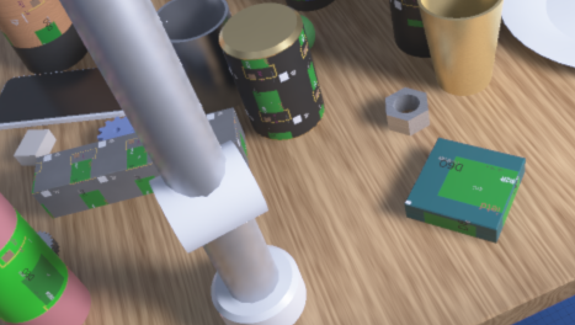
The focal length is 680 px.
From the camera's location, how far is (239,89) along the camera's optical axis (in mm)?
619

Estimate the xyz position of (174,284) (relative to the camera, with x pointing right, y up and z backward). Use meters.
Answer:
(-0.093, -0.101, -0.571)

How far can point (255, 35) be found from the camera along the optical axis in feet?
1.919

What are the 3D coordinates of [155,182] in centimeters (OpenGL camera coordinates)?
(-7.9, -1.2, -42.2)

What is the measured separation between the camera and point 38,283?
51.8 centimetres

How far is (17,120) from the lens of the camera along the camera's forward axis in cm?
74.6

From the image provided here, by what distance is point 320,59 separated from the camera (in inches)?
28.20

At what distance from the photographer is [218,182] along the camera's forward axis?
413 millimetres

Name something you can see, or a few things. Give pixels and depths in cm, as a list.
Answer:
- box (466, 188): 54.0 cm
- phone (54, 100): 75.5 cm

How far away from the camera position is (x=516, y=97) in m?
0.619

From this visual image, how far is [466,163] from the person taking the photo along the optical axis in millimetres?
557
